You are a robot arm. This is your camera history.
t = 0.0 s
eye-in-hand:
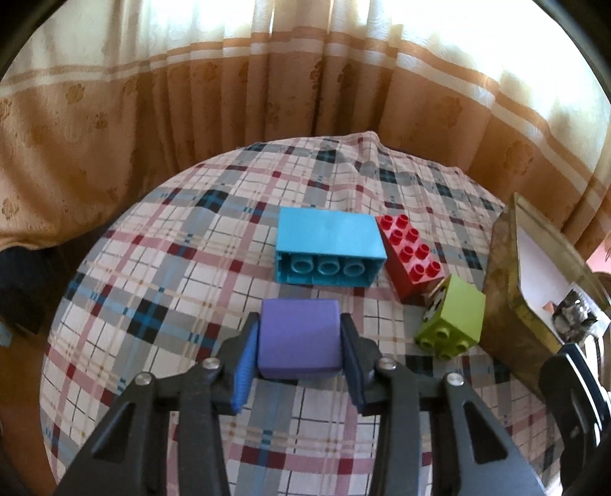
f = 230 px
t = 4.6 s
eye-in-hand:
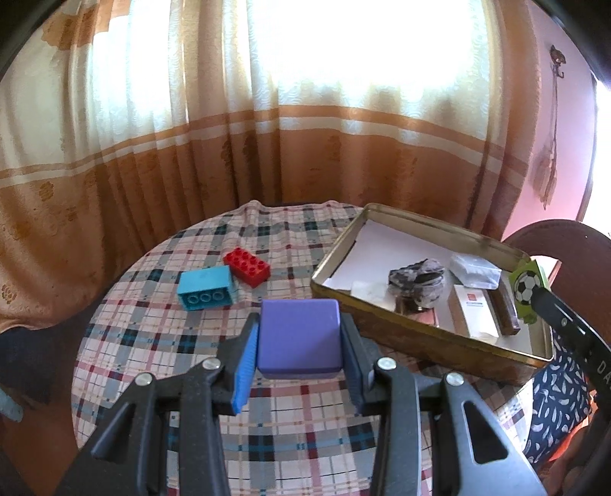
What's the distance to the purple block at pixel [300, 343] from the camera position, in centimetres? ~10.1 cm
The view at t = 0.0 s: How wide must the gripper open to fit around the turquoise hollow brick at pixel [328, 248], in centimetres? ~6.3 cm
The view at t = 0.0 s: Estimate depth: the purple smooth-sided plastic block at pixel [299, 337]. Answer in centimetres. ~10.3 cm
